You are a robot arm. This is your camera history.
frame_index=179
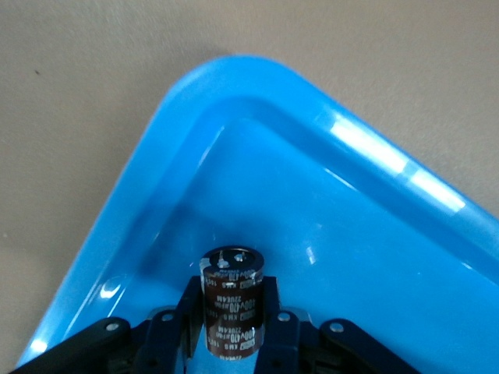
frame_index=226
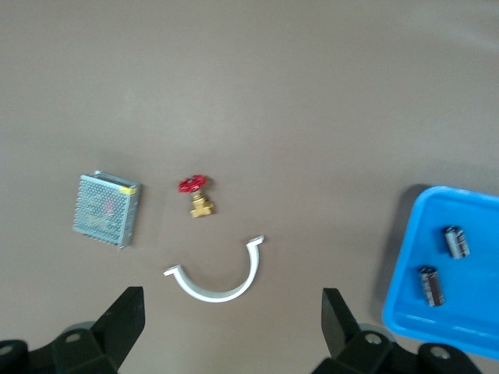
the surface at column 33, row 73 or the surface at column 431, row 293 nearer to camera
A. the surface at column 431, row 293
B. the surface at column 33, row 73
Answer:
A
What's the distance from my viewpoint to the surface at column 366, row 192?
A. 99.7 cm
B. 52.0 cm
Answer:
B
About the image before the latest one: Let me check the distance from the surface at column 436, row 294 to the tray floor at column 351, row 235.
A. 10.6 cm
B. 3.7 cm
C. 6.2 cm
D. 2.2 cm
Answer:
C
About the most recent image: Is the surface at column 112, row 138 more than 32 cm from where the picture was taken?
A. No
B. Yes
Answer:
B
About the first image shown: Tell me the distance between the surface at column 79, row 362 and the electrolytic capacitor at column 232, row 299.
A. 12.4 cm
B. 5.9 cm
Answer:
B
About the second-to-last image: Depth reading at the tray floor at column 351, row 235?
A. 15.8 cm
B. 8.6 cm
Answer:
A
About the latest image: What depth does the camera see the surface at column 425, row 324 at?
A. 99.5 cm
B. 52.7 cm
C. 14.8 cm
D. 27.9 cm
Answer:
B
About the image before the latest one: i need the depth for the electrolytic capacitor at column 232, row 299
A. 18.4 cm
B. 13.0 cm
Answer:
B
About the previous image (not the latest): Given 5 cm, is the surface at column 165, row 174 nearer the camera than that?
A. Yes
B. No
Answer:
B
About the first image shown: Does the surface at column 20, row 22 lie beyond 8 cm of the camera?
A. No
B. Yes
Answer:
B
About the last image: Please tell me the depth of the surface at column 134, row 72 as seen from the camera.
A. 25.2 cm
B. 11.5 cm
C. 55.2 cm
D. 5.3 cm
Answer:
C
